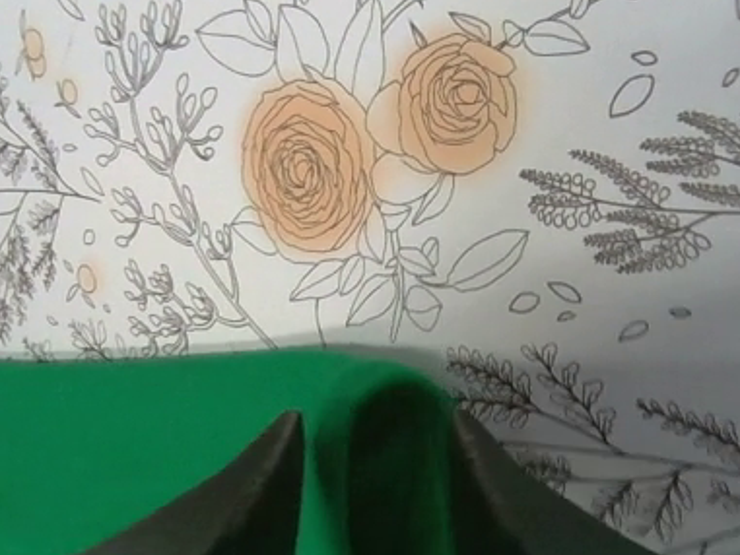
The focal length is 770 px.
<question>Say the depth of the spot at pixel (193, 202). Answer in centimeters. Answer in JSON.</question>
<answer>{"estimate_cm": 19.8}</answer>
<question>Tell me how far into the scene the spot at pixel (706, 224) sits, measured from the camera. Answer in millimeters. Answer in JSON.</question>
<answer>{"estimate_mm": 124}</answer>
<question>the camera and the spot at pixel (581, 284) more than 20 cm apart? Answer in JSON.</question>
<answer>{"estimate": false}</answer>
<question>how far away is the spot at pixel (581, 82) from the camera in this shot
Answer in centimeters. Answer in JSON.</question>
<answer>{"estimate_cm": 13.2}</answer>
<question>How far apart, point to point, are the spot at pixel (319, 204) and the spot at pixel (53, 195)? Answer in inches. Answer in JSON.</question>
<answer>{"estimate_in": 4.2}</answer>
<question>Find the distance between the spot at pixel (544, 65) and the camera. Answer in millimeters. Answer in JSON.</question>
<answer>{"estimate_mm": 136}</answer>
